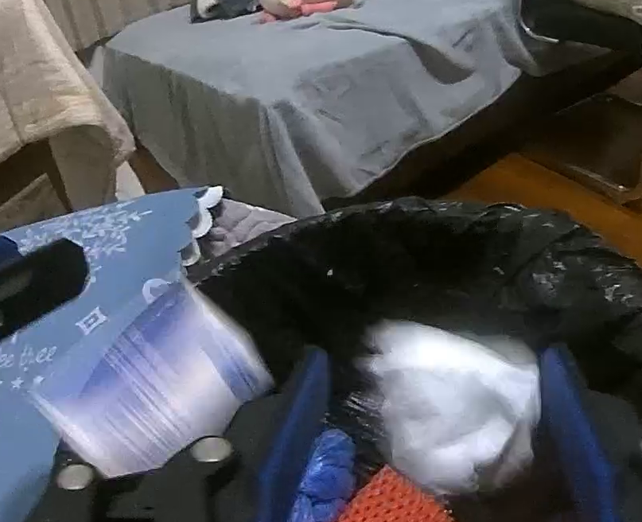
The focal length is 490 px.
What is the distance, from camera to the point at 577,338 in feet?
0.730

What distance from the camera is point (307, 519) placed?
28.4 centimetres

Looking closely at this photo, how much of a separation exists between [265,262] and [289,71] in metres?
0.642

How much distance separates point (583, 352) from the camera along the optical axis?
0.220 meters

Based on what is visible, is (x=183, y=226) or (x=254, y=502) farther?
(x=183, y=226)

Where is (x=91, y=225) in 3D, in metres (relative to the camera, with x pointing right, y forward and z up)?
(-0.245, 0.477, 0.032)

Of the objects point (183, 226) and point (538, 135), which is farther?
point (538, 135)

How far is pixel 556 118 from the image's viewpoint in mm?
1388

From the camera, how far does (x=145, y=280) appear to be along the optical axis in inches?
15.38

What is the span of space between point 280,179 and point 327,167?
103 millimetres

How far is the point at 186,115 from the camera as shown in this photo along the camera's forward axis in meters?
1.299

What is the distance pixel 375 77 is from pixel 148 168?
4.143 feet

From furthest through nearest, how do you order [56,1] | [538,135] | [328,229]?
[56,1]
[538,135]
[328,229]

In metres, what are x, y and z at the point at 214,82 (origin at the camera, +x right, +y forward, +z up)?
(-0.250, 1.020, 0.384)

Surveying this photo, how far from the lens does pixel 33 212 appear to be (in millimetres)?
1813

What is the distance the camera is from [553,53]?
46.78 inches

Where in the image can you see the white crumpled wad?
[459, 410]

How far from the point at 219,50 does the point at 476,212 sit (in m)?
1.003
